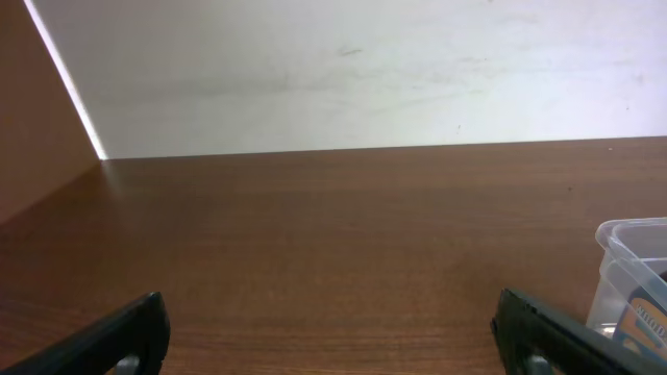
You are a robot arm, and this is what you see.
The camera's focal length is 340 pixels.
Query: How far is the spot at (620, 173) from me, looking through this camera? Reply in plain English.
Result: Roughly 47.3 cm from the viewpoint.
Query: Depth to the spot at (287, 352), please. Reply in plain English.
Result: The camera is 27.8 cm from the spot at (287, 352).
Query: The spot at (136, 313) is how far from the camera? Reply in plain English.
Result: 8.0 cm.
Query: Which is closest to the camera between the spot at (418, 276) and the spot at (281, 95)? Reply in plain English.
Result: The spot at (418, 276) is closer.
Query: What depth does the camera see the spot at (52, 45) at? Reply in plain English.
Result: 59.9 cm or so.
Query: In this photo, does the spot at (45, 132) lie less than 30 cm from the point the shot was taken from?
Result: nope
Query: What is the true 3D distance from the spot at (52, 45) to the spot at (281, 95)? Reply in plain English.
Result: roughly 42.0 cm
